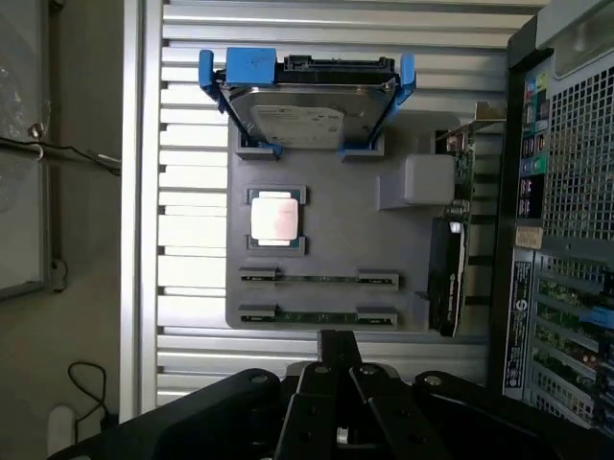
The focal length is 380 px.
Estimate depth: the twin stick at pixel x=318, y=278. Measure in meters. 0.355
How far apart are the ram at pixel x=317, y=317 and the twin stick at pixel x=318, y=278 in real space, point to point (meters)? 0.038
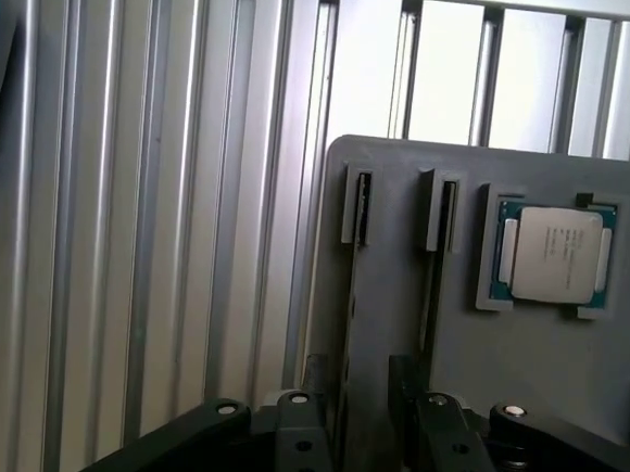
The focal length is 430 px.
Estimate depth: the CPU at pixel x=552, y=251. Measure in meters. 0.187
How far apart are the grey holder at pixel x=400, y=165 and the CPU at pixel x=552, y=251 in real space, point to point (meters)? 0.078
